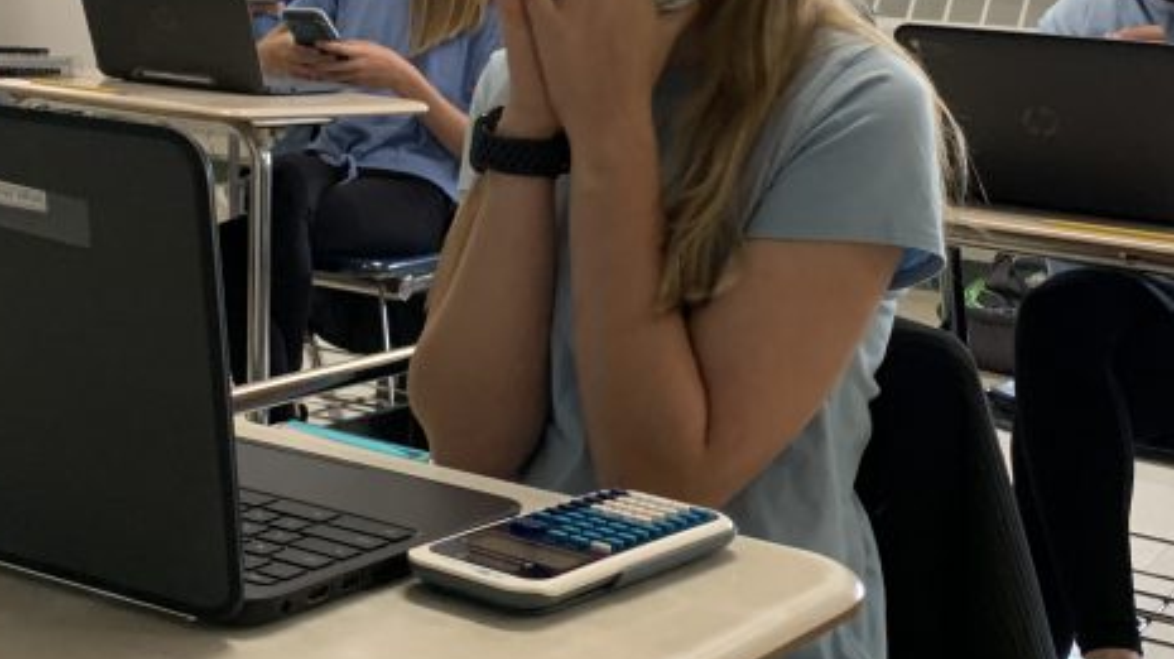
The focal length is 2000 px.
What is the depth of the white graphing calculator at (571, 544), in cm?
89.6
